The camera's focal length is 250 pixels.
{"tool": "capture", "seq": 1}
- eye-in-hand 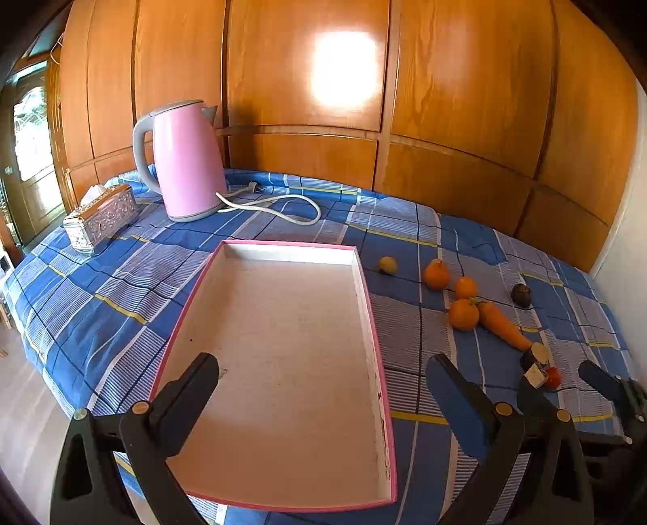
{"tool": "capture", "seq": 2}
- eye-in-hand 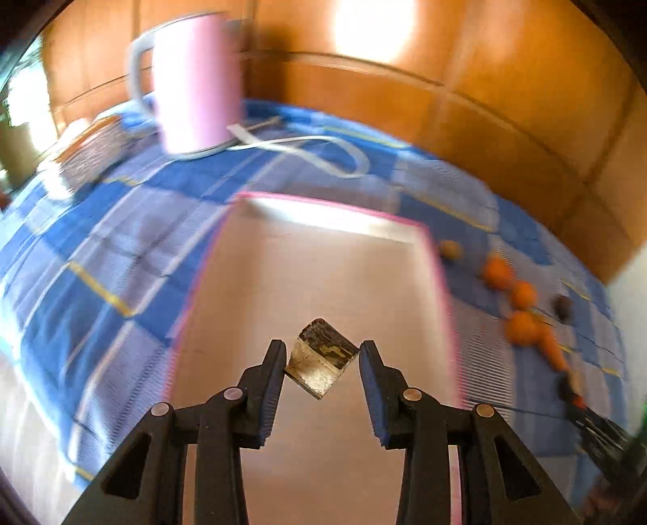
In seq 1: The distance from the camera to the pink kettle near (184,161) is three hundred seventy-four millimetres.
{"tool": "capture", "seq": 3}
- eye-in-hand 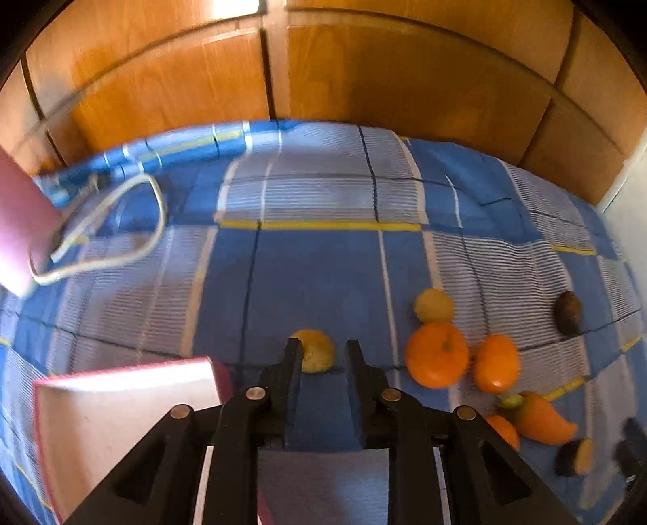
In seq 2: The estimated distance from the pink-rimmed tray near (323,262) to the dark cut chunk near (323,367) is one hundred twenty-six millimetres.
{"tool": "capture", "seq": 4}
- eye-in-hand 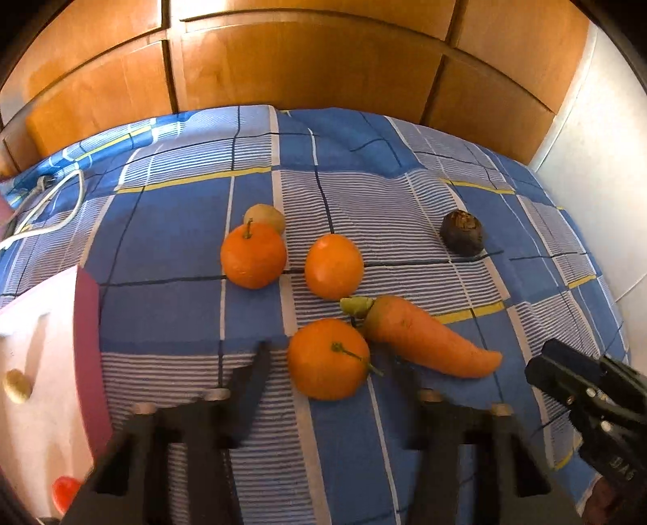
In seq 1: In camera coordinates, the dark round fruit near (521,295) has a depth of three hundred five millimetres.
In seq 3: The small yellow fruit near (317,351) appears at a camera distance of one hundred thirty millimetres.
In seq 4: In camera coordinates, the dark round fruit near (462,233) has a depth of one hundred seventy-seven millimetres.
